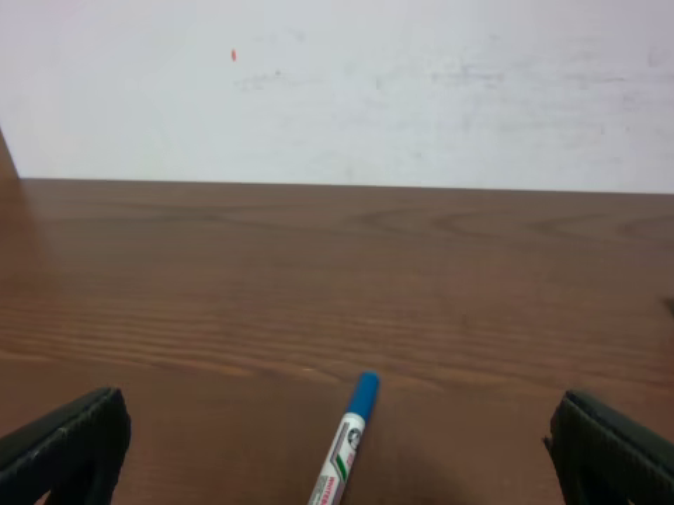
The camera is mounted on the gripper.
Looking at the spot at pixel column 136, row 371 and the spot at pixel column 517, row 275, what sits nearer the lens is the spot at pixel column 136, row 371.
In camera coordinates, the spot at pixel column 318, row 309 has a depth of 15.6 inches.
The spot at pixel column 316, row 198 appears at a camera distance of 23.4 inches.
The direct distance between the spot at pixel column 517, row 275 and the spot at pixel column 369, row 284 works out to 5.5 inches.
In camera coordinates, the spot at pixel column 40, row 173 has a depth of 26.9 inches.
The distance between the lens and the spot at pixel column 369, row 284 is 16.9 inches.
